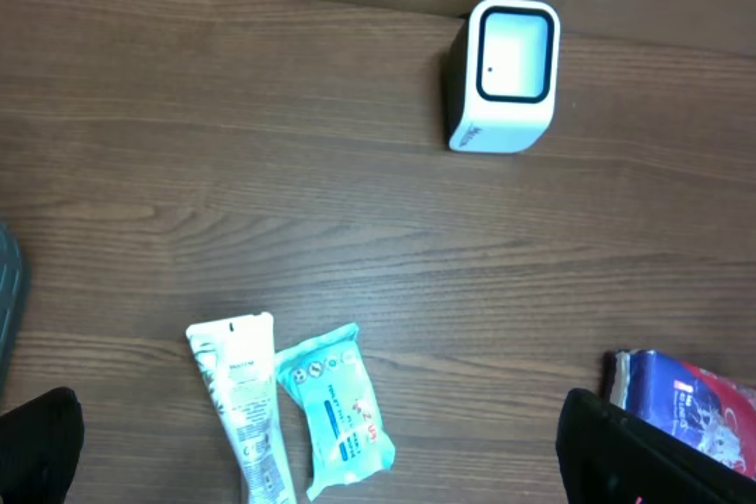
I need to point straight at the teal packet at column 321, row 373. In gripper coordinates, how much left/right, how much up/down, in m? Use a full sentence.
Move the gripper 0.007 m to the right and 0.190 m down.
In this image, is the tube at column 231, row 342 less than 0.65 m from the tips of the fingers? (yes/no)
Yes
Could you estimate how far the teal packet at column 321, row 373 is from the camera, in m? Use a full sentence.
The teal packet at column 321, row 373 is at a depth of 0.388 m.
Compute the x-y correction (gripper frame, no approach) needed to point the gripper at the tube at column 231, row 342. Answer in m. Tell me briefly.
Move 0.069 m to the left and 0.164 m down.
